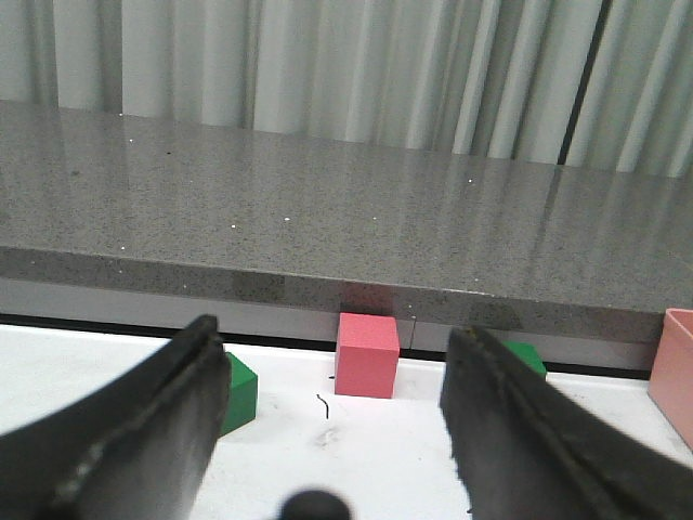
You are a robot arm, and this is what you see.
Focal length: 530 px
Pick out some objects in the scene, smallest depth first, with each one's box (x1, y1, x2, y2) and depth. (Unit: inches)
green block: [220, 352, 258, 437]; 18.8 in
red block: [335, 313, 400, 399]; 20.5 in
green block: [502, 341, 547, 378]; 22.0 in

